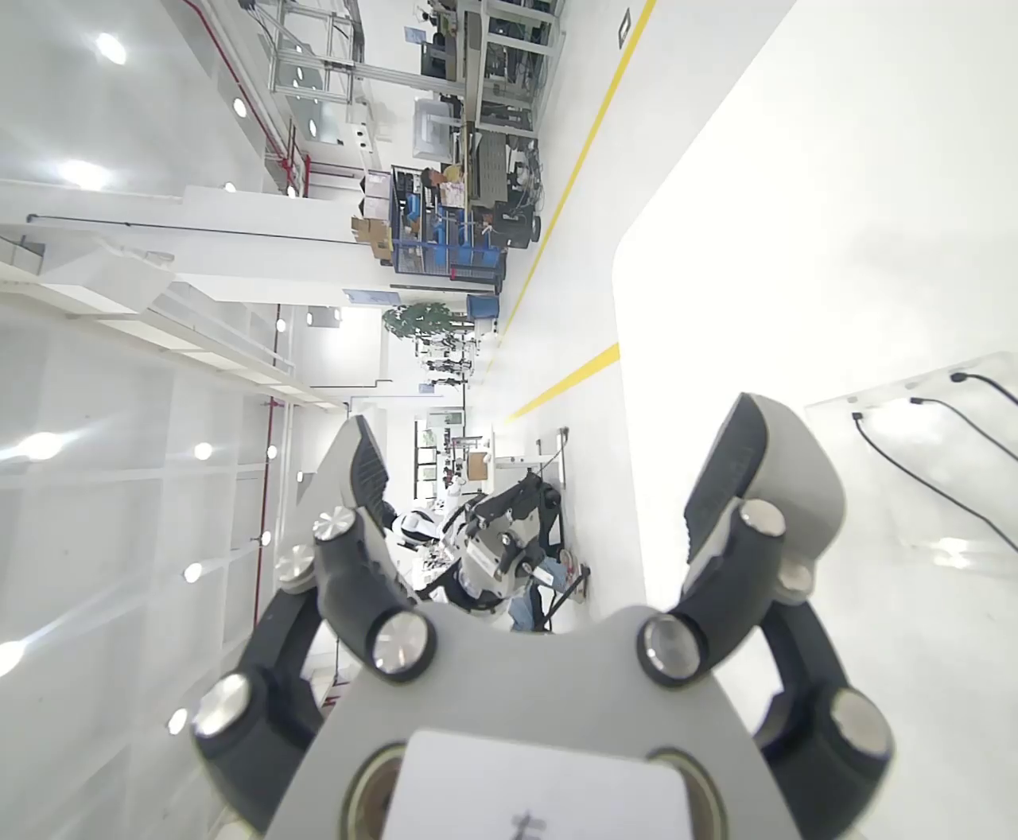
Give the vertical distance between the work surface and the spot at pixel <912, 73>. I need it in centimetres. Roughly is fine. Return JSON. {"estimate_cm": 0}
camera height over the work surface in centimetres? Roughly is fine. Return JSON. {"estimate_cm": 26}
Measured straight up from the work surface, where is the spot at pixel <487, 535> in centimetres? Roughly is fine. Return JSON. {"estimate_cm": 23}
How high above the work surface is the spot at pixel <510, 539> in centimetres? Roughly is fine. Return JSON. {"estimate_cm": 21}
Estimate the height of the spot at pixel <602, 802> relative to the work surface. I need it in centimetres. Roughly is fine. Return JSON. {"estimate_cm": 24}
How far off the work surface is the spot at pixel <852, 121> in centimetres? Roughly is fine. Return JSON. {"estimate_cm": 0}
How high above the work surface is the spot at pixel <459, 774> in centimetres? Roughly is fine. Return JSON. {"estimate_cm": 26}
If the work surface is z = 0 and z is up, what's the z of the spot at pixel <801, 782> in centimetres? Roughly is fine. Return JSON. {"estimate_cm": 21}
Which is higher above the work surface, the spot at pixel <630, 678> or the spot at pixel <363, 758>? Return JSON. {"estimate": "spot at pixel <363, 758>"}
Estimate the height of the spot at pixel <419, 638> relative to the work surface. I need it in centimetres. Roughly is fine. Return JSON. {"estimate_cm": 27}
